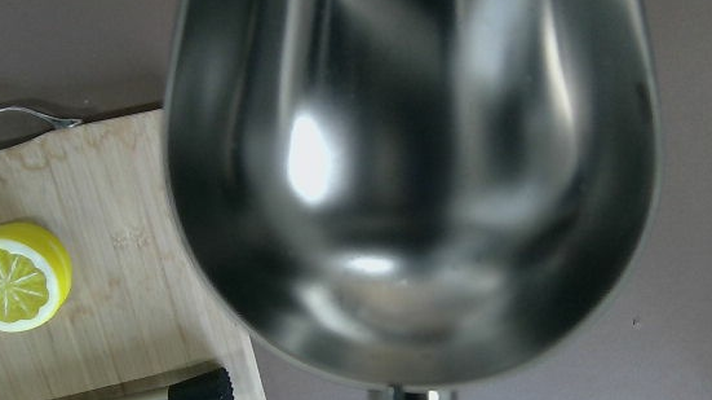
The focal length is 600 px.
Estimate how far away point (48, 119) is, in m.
0.352
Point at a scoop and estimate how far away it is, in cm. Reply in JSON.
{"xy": [412, 145], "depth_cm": 10.8}
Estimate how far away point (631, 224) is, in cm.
11.0
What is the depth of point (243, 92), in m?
0.108
